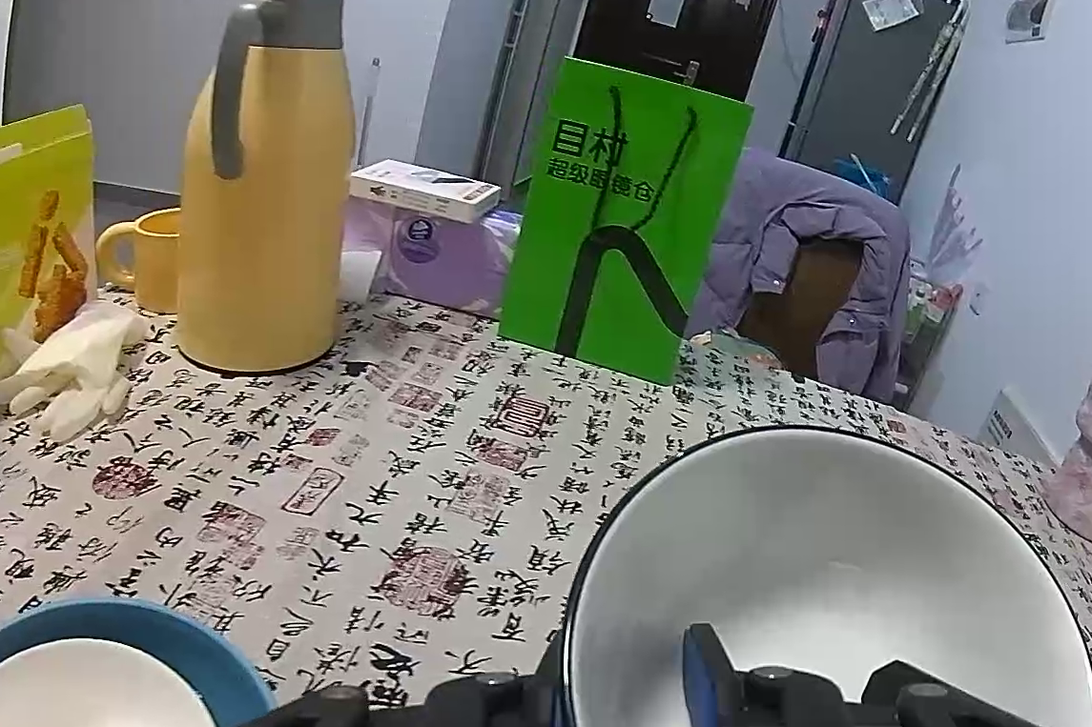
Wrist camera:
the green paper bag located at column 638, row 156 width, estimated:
0.171 m
